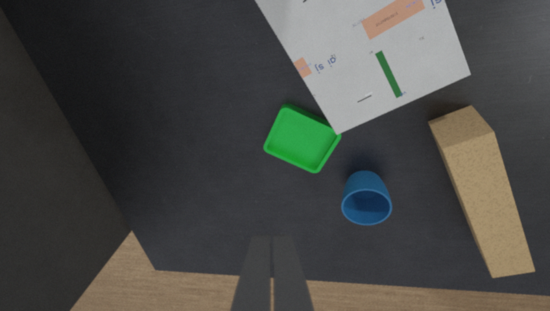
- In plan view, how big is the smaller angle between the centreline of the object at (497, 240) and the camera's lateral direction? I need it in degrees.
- 58 deg
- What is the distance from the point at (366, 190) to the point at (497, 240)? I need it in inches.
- 6 inches
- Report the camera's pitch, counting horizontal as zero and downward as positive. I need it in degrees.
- 55 deg
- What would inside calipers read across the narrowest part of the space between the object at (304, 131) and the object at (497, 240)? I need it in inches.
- 4 inches
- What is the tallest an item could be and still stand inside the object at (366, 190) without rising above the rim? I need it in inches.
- 2 inches
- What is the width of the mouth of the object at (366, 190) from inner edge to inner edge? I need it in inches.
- 2 inches
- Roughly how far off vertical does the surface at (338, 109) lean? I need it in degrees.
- 90 deg
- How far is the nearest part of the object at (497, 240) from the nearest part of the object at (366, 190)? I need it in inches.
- 3 inches
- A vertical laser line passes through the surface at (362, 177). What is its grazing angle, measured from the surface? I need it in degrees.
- 10 deg
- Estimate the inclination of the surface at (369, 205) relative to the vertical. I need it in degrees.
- 11 deg
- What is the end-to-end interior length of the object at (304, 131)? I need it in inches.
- 3 inches
